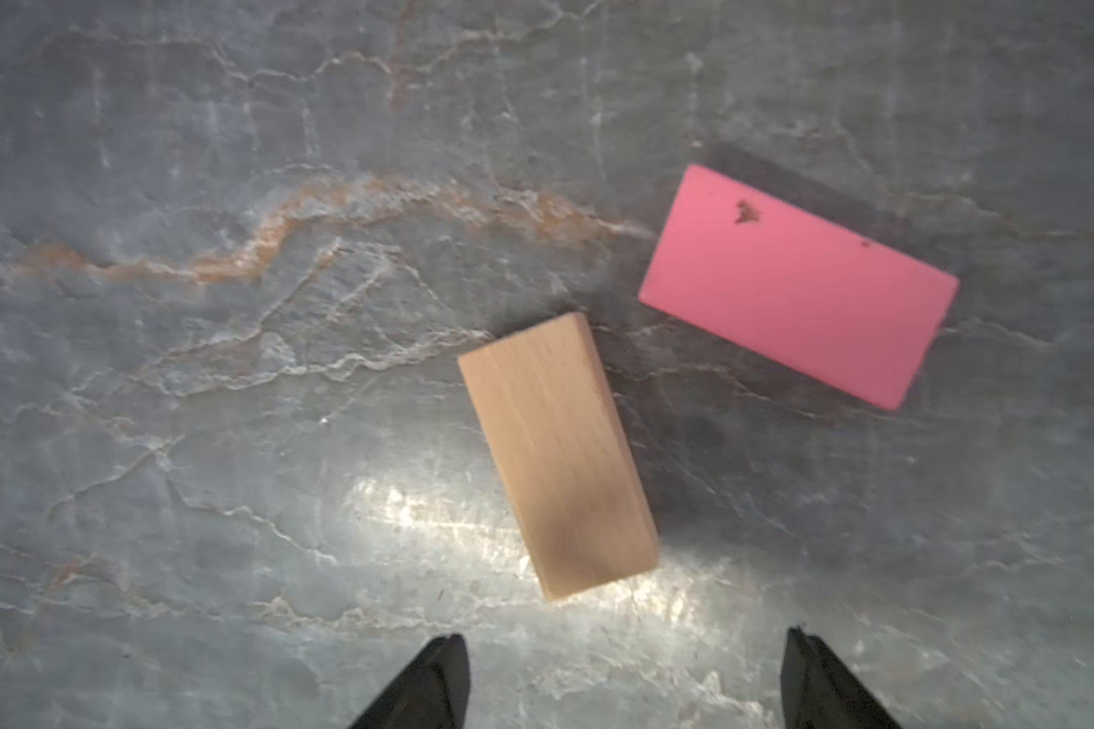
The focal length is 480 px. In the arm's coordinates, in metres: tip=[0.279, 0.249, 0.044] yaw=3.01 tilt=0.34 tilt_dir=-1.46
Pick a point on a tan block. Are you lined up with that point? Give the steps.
Tan block: at (557, 453)
Going straight down, the gripper lands at: (632, 580)
Error right in the image: about -0.017 m
Error up in the image: about 0.036 m
Image right, in the arm's axes = (cos(yaw), sin(yaw)) = (cos(3.01), sin(3.01)) = (-0.991, 0.131)
Image up, in the arm's axes = (-sin(yaw), cos(yaw)) = (-0.131, -0.991)
Move = error right * image right + error up * image up = -0.017 * (-0.991, 0.131) + 0.036 * (-0.131, -0.991) = (0.012, -0.038) m
Goal = tip + move = (0.279, 0.249) + (0.012, -0.038) = (0.291, 0.211) m
Distance to move = sqrt(0.012^2 + (-0.038)^2) = 0.040 m
Lined up (within 0.02 m)? 0.040 >= 0.02, so no
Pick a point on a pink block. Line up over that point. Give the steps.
Pink block: at (799, 285)
Going straight down, the gripper lands at: (632, 580)
Error right in the image: about 0.035 m
Error up in the image: about 0.071 m
Image right, in the arm's axes = (cos(yaw), sin(yaw)) = (cos(3.01), sin(3.01)) = (-0.991, 0.131)
Image up, in the arm's axes = (-sin(yaw), cos(yaw)) = (-0.131, -0.991)
Move = error right * image right + error up * image up = 0.035 * (-0.991, 0.131) + 0.071 * (-0.131, -0.991) = (-0.044, -0.066) m
Goal = tip + move = (0.279, 0.249) + (-0.044, -0.066) = (0.235, 0.183) m
Distance to move = sqrt((-0.044)^2 + (-0.066)^2) = 0.079 m
Lined up to begin with (within 0.02 m)? 0.079 >= 0.02, so no
